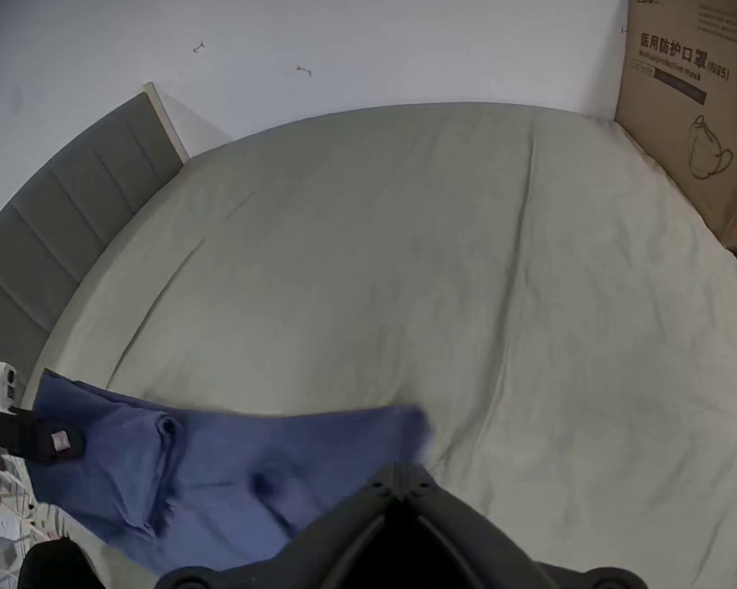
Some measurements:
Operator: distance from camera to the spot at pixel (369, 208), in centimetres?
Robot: 42.9 cm
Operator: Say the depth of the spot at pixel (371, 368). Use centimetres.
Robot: 26.0 cm
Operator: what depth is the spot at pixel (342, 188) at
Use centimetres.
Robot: 48.4 cm
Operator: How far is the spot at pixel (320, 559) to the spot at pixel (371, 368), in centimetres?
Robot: 21.2 cm
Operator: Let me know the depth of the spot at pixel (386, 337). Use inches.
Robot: 11.0 in
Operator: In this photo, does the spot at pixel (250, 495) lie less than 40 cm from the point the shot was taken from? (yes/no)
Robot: Yes
